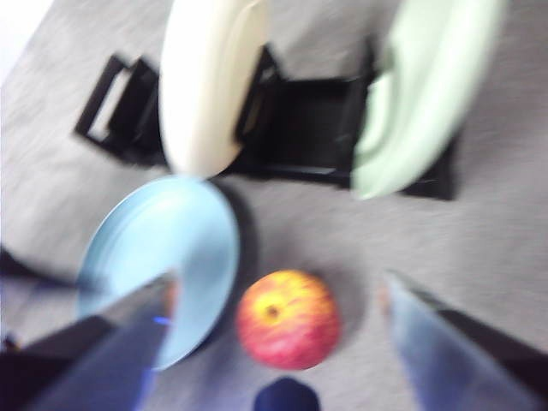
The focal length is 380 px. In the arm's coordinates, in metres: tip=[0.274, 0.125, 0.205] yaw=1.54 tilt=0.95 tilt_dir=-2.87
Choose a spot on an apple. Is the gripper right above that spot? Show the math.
Apple: pixel (288, 323)
Spot straight below the gripper: (378, 357)
Offset right in the image ≈ -0.049 m
Offset up in the image ≈ 0.016 m
Image right, in the arm's axes = (cos(yaw), sin(yaw)) = (cos(1.54), sin(1.54)) = (0.031, 1.000)
Image up, in the arm's axes = (-sin(yaw), cos(yaw)) = (-1.000, 0.031)
Move = offset right × image right + offset up × image up = -0.049 × (0.031, 1.000) + 0.016 × (-1.000, 0.031) = (-0.018, -0.049) m
Target = tip + move = (0.274, 0.125) + (-0.018, -0.049) = (0.256, 0.076) m
Length of the move = √((-0.018)² + (-0.049)²) = 0.052 m
Lined up (within 0.02 m)? 0.052 ≥ 0.02, so no
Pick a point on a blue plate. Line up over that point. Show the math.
Blue plate: pixel (174, 224)
Spot straight below the gripper: (378, 357)
Offset right in the image ≈ -0.204 m
Offset up in the image ≈ 0.145 m
Image right, in the arm's axes = (cos(yaw), sin(yaw)) = (cos(1.54), sin(1.54)) = (0.031, 1.000)
Image up, in the arm's axes = (-sin(yaw), cos(yaw)) = (-1.000, 0.031)
Move = offset right × image right + offset up × image up = -0.204 × (0.031, 1.000) + 0.145 × (-1.000, 0.031) = (-0.151, -0.200) m
Target = tip + move = (0.274, 0.125) + (-0.151, -0.200) = (0.123, -0.075) m
Length of the move = √((-0.151)² + (-0.200)²) = 0.251 m
Lined up before the move (within 0.02 m)? 0.251 ≥ 0.02, so no
